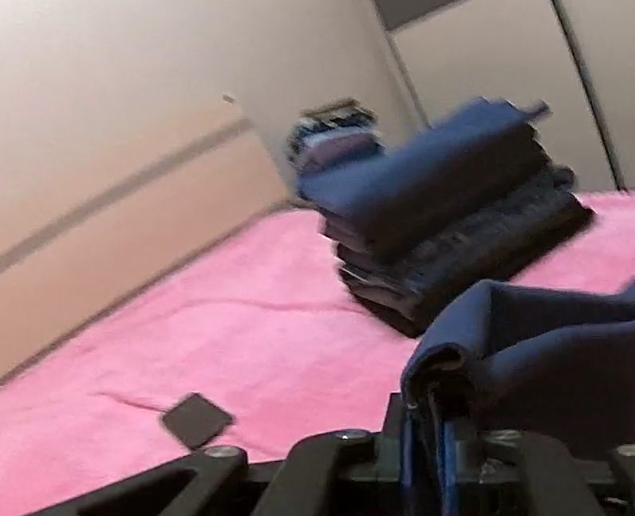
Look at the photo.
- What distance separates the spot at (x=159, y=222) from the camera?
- about 1.89m
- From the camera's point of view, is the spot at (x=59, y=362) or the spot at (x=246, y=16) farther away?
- the spot at (x=246, y=16)
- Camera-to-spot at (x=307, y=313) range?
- about 0.94m
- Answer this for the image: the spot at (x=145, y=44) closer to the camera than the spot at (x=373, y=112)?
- yes
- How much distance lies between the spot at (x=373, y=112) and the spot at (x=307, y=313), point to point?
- about 1.46m
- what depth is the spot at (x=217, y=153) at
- about 1.99m
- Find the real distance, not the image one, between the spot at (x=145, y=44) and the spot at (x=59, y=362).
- about 1.05m
